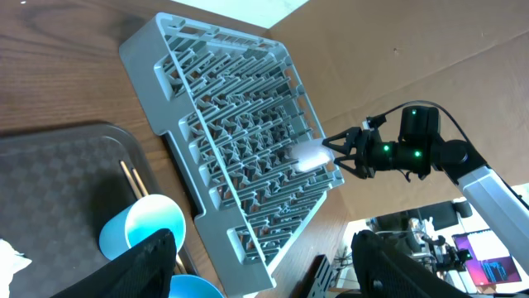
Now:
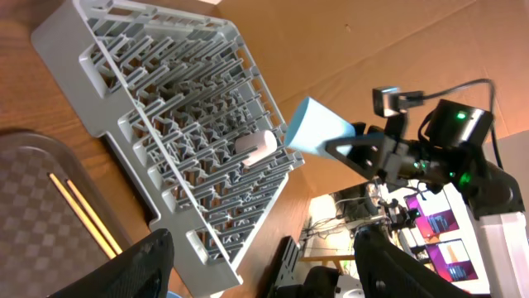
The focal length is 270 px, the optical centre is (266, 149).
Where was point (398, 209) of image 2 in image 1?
[445, 248]
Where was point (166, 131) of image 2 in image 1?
[216, 136]
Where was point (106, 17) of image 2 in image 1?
[177, 35]
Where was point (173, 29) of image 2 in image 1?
[231, 47]
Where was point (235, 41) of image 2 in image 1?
[284, 61]
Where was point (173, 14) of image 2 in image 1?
[232, 34]
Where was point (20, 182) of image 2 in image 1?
[98, 165]
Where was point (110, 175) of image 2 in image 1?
[166, 169]
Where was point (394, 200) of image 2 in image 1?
[440, 237]
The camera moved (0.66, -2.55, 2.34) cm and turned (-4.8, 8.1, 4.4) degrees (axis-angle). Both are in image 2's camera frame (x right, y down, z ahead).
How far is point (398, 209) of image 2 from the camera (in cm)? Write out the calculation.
Match in image 1: (445, 248)
Lens distortion: small
Corrected for the turn = (445, 248) rotated by (4.8, -8.1, -4.4) degrees = (396, 205)
Shift in y = 205 - 209 = -4 px, too small to triangulate
Estimated depth: about 251.5 cm
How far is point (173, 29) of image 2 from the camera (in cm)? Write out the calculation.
Match in image 1: (231, 47)
Lens distortion: small
Corrected for the turn = (231, 47) rotated by (4.8, -8.1, -4.4) degrees = (180, 21)
Shift in y = 21 - 29 = -8 px, too small to triangulate
Estimated depth: about 56.9 cm
